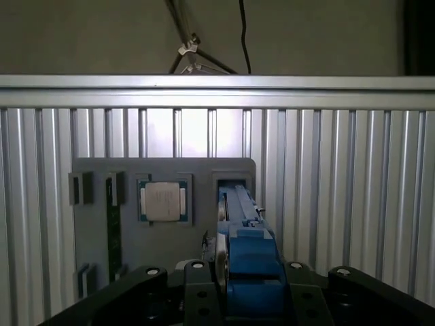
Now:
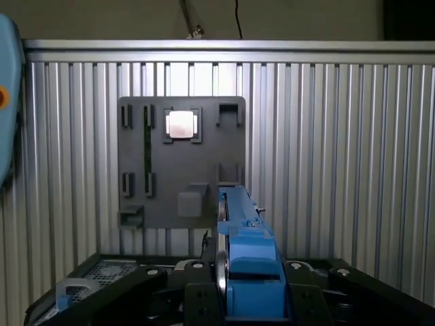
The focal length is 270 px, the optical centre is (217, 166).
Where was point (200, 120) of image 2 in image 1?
[190, 194]
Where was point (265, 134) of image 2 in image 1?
[283, 210]
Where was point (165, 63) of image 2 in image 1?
[140, 109]
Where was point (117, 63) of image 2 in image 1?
[71, 108]
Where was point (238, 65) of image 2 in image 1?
[244, 111]
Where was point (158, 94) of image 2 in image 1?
[131, 154]
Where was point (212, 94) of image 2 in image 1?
[208, 152]
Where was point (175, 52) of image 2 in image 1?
[153, 93]
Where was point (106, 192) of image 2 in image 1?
[59, 289]
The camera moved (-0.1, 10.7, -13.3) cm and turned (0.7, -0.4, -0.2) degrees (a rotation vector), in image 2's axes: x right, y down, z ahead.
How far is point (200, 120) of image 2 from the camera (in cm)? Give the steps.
In image 1: (190, 194)
Lens distortion: small
Without the rotation = (190, 194) rotated by (-0.7, 0.4, 0.2) degrees = (192, 197)
Shift in y = 197 - 120 = 77 px
Pixels from centre = 197 - 166 = 31 px
Depth = (focal length × move down - pixels from centre × move ahead) / shift = (270 × 10.7 - 31 × (-13.3)) / 77 = (2889 - (-412.3)) / 77 = 3301.3 / 77 = 42.9 cm
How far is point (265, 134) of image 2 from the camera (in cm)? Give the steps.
In image 1: (283, 210)
Lens distortion: small
Without the rotation = (283, 210) rotated by (-0.7, 0.4, 0.2) degrees = (285, 214)
Shift in y = 214 - 134 = 80 px
Pixels from centre = 214 - 166 = 48 px
Depth = (focal length × move down - pixels from centre × move ahead) / shift = (270 × 10.7 - 48 × (-13.3)) / 80 = (2889 - (-638.4)) / 80 = 3527.4 / 80 = 44.1 cm
